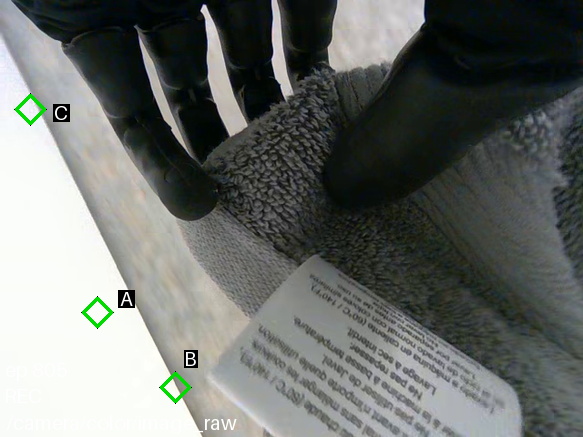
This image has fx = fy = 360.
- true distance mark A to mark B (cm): 20.9
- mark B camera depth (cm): 69.0
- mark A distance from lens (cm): 68.1
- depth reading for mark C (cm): 71.1
